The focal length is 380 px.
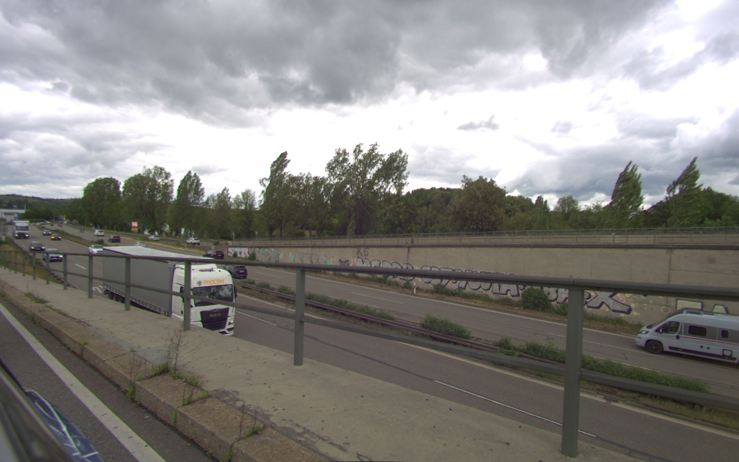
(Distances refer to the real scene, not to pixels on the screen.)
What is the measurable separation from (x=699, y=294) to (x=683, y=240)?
738 cm

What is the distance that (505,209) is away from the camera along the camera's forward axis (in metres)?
46.0

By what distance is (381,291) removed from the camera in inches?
1573

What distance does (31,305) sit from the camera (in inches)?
320

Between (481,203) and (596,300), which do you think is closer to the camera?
(596,300)

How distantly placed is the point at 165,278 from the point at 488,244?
2624 centimetres

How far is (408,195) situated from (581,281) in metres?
27.5

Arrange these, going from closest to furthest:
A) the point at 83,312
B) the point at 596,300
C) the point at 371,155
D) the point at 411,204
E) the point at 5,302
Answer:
the point at 83,312 < the point at 5,302 < the point at 596,300 < the point at 411,204 < the point at 371,155

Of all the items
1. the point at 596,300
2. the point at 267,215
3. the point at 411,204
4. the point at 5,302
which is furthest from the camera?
the point at 267,215

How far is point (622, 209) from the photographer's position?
1462 inches

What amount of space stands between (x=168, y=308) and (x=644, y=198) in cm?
4545

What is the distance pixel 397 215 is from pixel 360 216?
1473cm

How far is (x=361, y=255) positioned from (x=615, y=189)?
26.9 meters

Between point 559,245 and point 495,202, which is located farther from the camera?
point 495,202

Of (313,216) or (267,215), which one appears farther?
(267,215)

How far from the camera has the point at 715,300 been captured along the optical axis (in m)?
24.8

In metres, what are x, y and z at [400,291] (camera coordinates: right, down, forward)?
(3.77, 6.18, 39.68)

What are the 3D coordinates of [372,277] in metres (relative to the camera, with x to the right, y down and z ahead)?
(1.01, 5.28, 44.17)

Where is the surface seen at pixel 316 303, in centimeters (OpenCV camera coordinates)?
(-354, 532, 2856)

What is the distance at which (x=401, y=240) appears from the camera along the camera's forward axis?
162 ft

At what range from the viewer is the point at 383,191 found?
66928 mm

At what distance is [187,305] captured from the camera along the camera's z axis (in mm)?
20740

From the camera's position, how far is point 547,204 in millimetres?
41670
